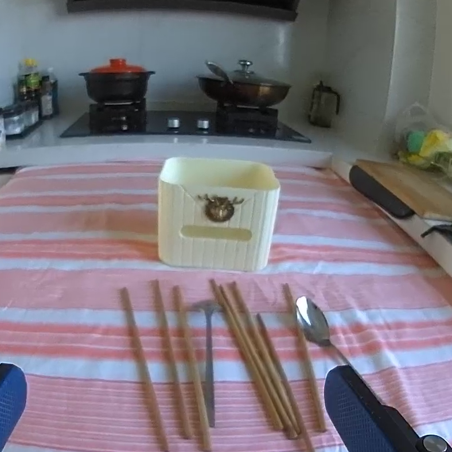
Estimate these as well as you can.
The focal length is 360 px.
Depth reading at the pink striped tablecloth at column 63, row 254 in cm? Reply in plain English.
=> Along the camera's viewing axis, the pink striped tablecloth is 52.1 centimetres out.
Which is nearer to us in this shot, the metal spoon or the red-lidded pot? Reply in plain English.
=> Looking at the metal spoon and the red-lidded pot, what sits nearer the lens is the metal spoon.
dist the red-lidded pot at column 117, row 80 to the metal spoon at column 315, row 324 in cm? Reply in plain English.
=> The actual distance between the red-lidded pot and the metal spoon is close to 94.6 centimetres.
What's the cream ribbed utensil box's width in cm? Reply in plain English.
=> Edge to edge, the cream ribbed utensil box spans 15.6 centimetres.
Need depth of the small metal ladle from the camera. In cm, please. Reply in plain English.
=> The distance from the camera to the small metal ladle comes out to 37.6 centimetres.
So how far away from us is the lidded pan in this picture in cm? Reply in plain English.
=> The distance between the lens and the lidded pan is 96.9 centimetres.
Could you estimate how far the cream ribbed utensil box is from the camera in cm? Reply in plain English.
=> The distance between the lens and the cream ribbed utensil box is 45.4 centimetres.
